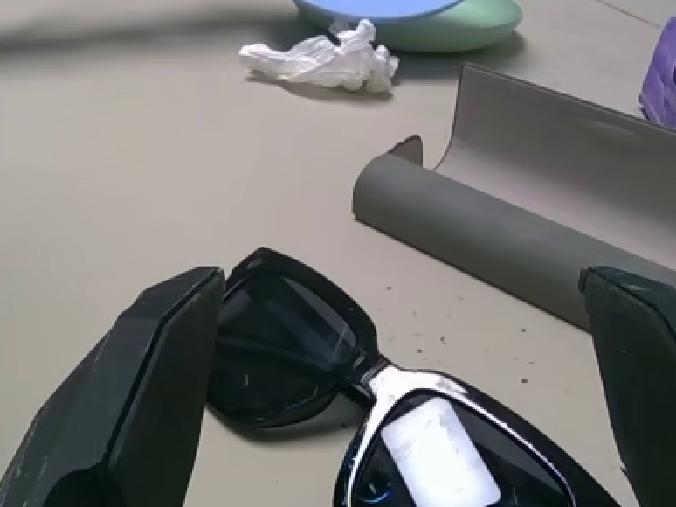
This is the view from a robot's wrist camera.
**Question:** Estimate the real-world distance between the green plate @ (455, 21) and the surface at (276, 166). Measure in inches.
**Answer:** Approximately 9.1 in.

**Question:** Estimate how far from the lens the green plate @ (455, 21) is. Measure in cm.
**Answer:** Approximately 48.6 cm.

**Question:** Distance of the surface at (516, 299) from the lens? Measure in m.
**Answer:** Approximately 0.262 m.

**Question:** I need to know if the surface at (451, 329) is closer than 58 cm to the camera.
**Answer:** Yes.

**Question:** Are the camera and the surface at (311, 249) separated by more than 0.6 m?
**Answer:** No.

